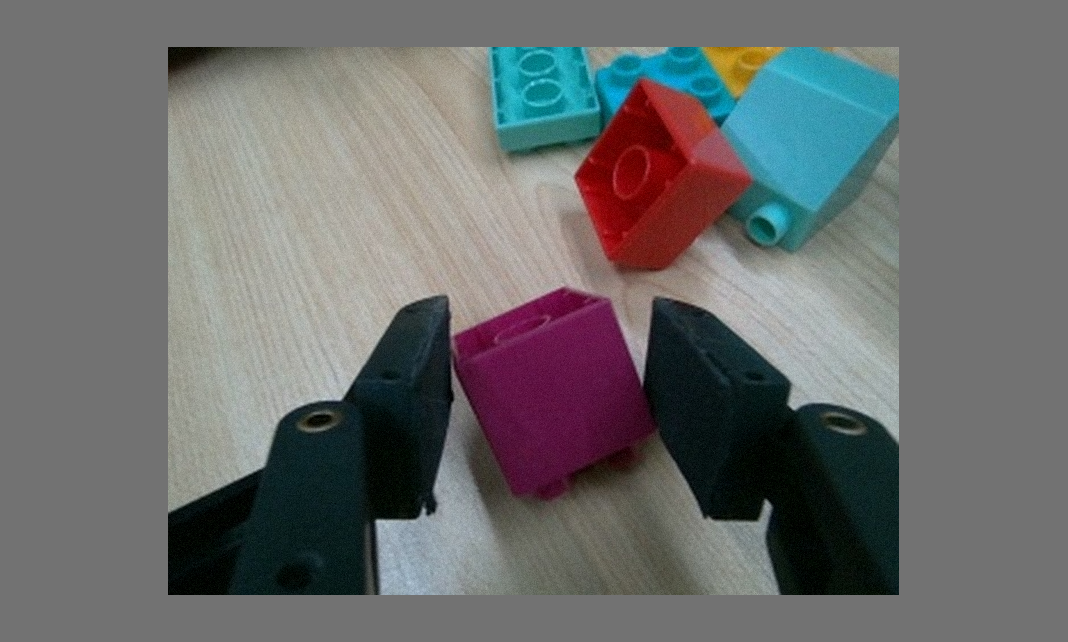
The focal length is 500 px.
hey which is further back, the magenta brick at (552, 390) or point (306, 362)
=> Point (306, 362)
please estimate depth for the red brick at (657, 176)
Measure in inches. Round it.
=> 5 inches
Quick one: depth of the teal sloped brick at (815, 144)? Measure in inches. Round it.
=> 5 inches
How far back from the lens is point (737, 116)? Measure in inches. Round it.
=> 5 inches
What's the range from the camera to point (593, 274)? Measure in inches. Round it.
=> 5 inches
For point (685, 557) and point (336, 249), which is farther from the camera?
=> Point (336, 249)
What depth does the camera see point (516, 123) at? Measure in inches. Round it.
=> 6 inches
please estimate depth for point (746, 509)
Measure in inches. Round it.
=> 3 inches
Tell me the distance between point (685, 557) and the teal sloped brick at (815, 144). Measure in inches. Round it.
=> 4 inches
